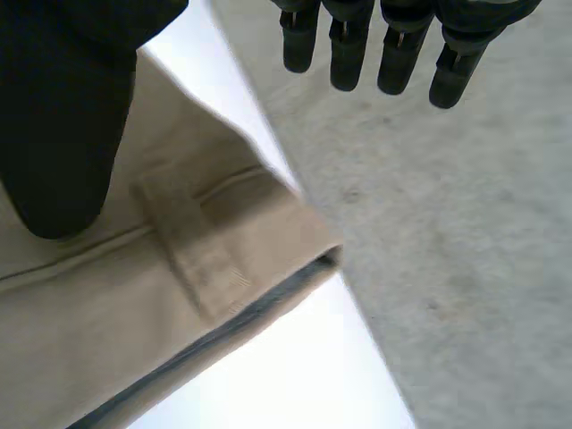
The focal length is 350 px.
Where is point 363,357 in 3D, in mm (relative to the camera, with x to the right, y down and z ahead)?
(120, 216, 522)

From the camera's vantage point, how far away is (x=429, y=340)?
1.758ft

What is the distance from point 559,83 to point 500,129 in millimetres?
81

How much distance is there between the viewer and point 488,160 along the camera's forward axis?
478 millimetres

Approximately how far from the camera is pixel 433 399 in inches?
21.43

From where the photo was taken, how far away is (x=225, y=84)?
21.59 inches

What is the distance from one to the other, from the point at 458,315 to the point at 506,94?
0.315 metres

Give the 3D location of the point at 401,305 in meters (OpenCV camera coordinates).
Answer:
(0.185, 0.146, 0.547)

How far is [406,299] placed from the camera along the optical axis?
543mm

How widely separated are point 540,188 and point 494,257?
0.108 meters

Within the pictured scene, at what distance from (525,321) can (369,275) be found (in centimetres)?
21.8

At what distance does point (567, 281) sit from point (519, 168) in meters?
0.159

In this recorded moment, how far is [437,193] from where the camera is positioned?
0.509m

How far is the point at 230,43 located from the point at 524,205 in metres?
0.524

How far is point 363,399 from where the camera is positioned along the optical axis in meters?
0.477

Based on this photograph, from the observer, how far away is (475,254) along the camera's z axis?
0.496 meters

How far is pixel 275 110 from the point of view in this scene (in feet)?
1.951

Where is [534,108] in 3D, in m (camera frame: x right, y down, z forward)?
(0.326, -0.133, 0.451)
